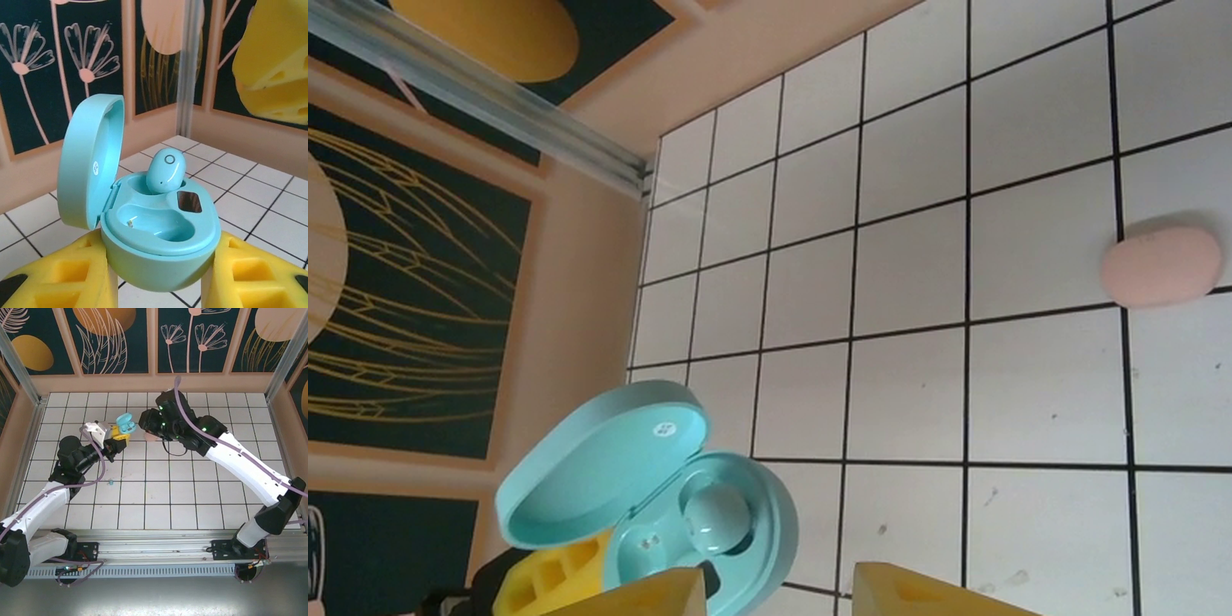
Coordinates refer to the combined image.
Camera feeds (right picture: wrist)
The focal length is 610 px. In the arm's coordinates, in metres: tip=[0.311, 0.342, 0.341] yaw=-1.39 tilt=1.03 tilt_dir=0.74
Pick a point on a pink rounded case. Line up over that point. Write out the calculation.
Pink rounded case: at (1161, 263)
Going straight down, the gripper lands at: (1181, 586)
Error right in the image ≈ 0.031 m (measured parallel to the ground, though from here the point appears left of the landing spot)
Error up in the image ≈ 0.171 m
Image right, in the arm's axes = (cos(yaw), sin(yaw)) = (cos(-1.39), sin(-1.39)) = (0.180, -0.984)
Image up, in the arm's axes = (-sin(yaw), cos(yaw)) = (0.984, 0.180)
Move = error right × image right + error up × image up = 0.031 × (0.180, -0.984) + 0.171 × (0.984, 0.180) = (0.174, 0.000) m
Target = tip + move = (0.311, 0.342) + (0.174, 0.000) = (0.485, 0.342) m
Distance to move = √(0.174² + 0.000²) = 0.174 m
Already lined up (within 0.02 m)? 0.174 ≥ 0.02, so no
